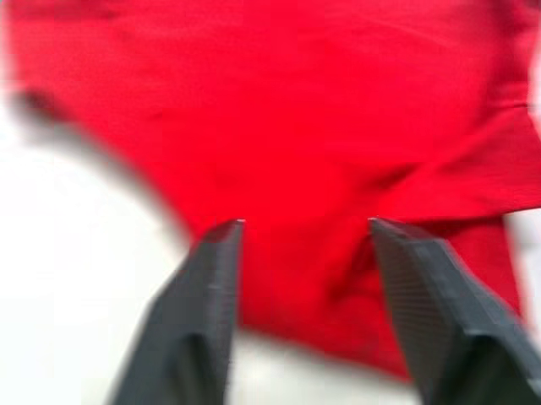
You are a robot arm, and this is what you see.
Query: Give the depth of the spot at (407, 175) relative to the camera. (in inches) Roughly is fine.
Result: The z-distance from the camera to the spot at (407, 175) is 6 in.
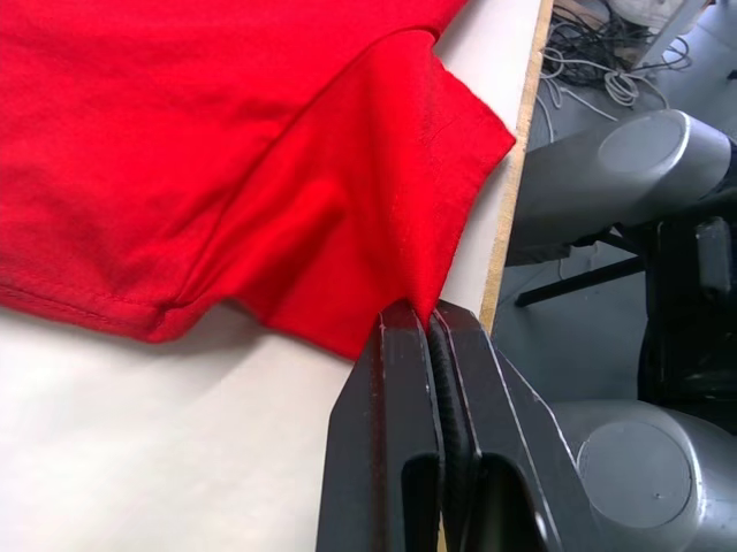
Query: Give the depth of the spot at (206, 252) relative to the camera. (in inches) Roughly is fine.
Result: The z-distance from the camera to the spot at (206, 252) is 4 in.
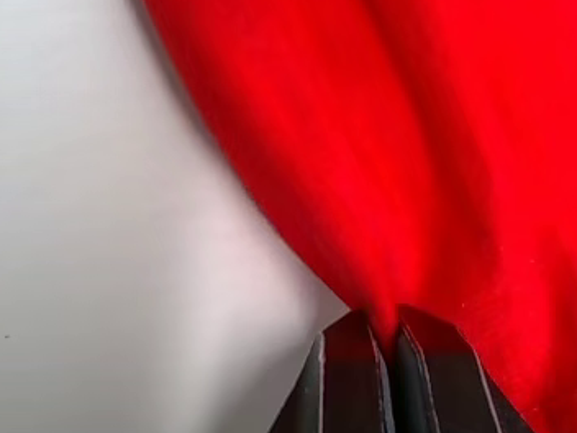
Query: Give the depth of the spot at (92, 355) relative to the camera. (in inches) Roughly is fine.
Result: The z-distance from the camera to the spot at (92, 355) is 4 in.
